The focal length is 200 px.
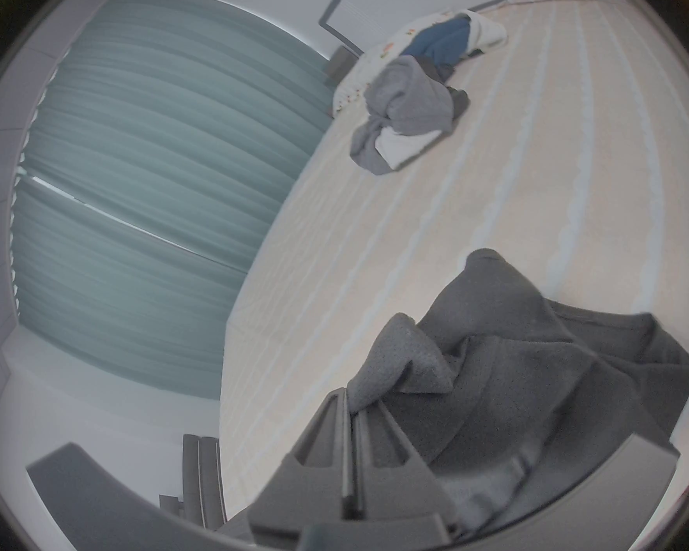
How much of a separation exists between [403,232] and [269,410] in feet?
1.45

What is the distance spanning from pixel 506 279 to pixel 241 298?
3.851 ft

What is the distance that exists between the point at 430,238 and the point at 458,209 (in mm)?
48

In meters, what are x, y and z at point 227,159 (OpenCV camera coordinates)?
(-0.771, -0.774, 1.127)

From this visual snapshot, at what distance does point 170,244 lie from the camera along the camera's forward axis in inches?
45.40

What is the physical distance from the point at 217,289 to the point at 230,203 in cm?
67.9

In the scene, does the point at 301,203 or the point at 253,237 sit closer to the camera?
the point at 301,203

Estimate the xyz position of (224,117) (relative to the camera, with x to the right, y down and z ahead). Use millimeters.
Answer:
(-772, -1026, 994)

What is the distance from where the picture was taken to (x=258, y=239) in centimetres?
144.2

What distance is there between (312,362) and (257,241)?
52.60 inches

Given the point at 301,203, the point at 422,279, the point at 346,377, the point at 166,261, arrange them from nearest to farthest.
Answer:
the point at 422,279
the point at 346,377
the point at 301,203
the point at 166,261

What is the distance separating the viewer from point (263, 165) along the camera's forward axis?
1.25 meters

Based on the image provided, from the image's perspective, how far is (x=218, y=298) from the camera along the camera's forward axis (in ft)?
4.85

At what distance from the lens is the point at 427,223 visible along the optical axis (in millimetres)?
239

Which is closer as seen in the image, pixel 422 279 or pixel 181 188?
pixel 422 279

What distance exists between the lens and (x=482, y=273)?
0.494 feet

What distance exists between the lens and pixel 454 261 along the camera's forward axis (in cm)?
19.2

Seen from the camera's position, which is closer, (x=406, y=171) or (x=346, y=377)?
(x=346, y=377)

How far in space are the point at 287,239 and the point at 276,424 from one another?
1.883 feet

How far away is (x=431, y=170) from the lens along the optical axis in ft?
0.86

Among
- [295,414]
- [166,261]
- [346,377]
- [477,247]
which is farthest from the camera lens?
[166,261]

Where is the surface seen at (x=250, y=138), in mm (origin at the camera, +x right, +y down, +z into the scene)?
(-624, -919, 1133)

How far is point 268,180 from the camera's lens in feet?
4.29
